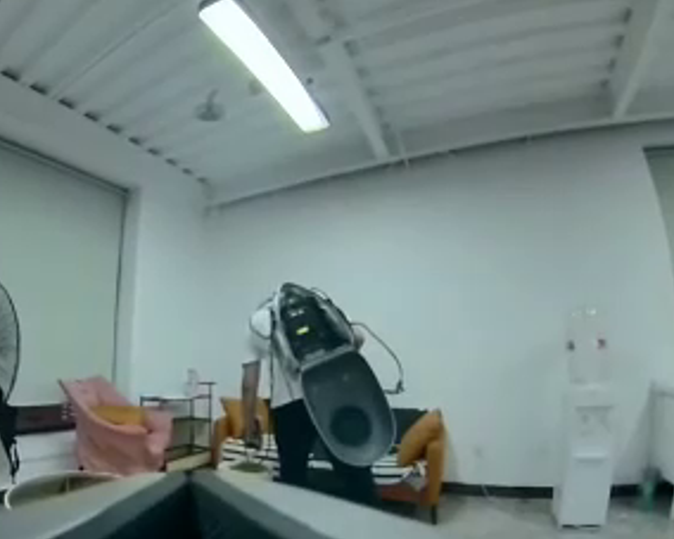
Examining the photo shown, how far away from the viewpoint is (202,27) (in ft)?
5.965

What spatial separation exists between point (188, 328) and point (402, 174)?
2.486m

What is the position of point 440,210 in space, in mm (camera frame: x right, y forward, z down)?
(886, 3211, -498)

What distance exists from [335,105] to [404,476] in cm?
264.4

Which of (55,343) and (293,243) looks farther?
(293,243)

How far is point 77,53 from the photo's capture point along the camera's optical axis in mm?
1684

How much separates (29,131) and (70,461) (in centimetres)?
250.0

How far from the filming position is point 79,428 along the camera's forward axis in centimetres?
176.1

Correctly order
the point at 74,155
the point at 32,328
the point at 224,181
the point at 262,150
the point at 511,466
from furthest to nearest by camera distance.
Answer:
1. the point at 224,181
2. the point at 262,150
3. the point at 511,466
4. the point at 74,155
5. the point at 32,328

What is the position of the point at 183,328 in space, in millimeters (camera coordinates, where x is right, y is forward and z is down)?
(-1447, 3208, 580)

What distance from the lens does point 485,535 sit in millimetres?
1980

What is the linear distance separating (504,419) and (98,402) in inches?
120.92

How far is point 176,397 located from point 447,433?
224.0 centimetres

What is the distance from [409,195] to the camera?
330.8 centimetres

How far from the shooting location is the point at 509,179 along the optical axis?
3094 mm

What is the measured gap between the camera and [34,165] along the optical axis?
2.048 meters

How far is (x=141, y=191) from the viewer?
2.860 metres

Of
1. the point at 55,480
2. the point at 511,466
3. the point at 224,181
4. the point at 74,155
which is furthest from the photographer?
the point at 224,181

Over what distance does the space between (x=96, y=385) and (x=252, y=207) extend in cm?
235.5

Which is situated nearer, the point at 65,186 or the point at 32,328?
the point at 32,328

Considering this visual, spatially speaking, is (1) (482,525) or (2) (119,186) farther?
(2) (119,186)

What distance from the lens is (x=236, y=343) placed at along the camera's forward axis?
3.407 meters

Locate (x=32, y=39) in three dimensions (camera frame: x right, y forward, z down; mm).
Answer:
(-1688, 1441, -1499)
